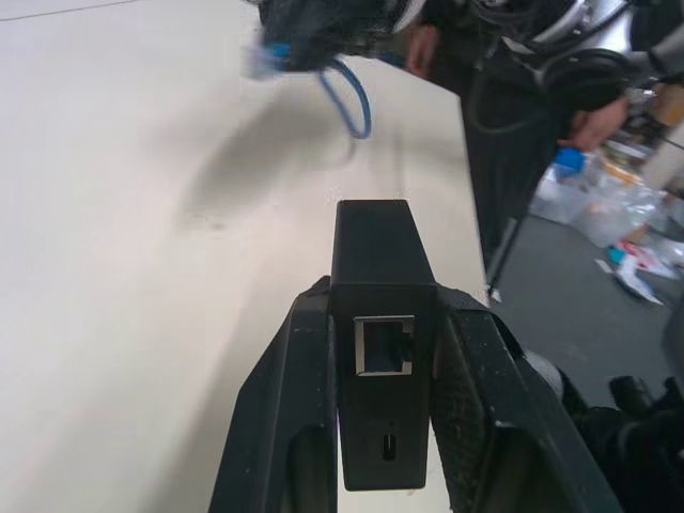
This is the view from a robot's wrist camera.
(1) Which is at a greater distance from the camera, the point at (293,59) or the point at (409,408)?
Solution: point at (293,59)
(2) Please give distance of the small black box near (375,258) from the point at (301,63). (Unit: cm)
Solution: 11.5
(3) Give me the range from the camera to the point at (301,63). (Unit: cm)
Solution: 17.0
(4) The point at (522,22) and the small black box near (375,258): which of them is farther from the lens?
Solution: point at (522,22)
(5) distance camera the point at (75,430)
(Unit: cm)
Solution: 13.1
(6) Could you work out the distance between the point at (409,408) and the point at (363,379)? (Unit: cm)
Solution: 1.1
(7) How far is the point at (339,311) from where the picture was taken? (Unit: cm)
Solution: 7.9
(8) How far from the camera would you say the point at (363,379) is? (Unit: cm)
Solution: 8.2
